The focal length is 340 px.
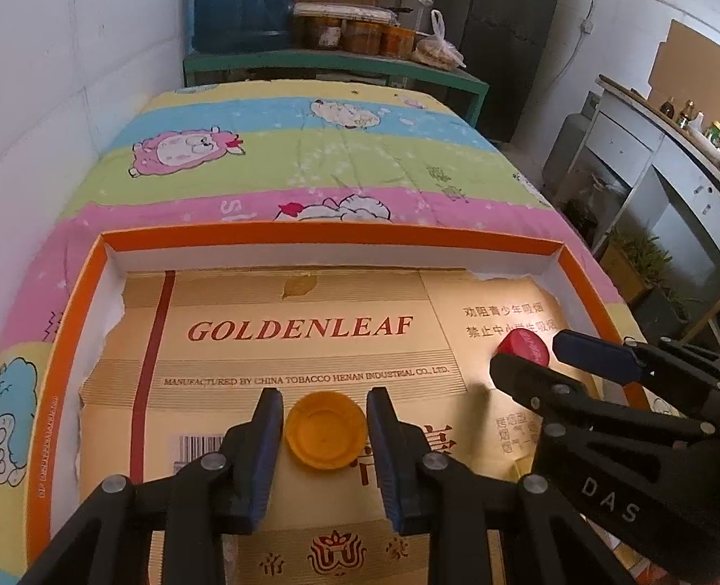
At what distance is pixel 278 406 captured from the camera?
10.7 centimetres

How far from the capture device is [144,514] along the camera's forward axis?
5.4 centimetres

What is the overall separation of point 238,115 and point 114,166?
6.41 inches

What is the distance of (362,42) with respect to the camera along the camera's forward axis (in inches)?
28.04

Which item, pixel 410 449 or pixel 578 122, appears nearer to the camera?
pixel 410 449

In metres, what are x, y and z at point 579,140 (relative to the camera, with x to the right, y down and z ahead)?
(0.995, -0.682, 1.157)

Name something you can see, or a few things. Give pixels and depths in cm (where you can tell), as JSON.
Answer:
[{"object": "striped cartoon quilt", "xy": [319, 157], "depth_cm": 28.8}, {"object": "yellow bottle cap", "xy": [325, 429], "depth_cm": 12.1}, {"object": "white wall", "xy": [1, 120]}, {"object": "red cap", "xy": [521, 346], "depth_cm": 16.3}, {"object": "orange-rimmed box lid", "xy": [74, 311], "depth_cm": 11.1}]

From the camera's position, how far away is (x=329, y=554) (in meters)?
0.10

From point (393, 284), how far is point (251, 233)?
0.08 m

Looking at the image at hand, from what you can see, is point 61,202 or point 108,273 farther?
point 61,202

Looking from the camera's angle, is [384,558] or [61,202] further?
[61,202]

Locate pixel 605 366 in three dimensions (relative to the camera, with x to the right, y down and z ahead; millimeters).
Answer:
(128, 35, 136)

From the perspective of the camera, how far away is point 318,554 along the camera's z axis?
0.314 feet

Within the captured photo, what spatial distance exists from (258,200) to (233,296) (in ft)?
0.31

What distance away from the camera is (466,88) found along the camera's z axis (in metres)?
0.78

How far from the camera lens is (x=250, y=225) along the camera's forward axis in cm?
16.1

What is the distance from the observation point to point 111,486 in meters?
0.05

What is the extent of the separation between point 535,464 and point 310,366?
4.03 inches
